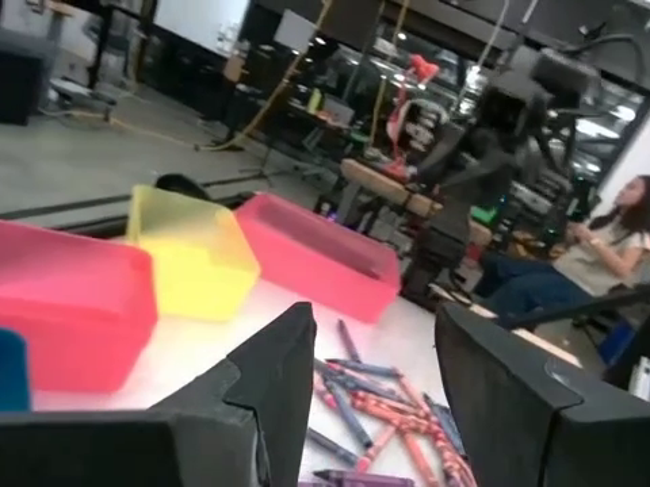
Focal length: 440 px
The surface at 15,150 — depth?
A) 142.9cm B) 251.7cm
B
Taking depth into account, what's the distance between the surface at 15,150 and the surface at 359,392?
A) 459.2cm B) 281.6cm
B
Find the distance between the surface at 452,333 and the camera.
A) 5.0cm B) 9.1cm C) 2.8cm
B
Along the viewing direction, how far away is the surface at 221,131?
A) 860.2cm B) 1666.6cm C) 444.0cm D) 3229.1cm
C
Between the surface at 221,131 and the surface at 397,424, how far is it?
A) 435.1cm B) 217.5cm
A
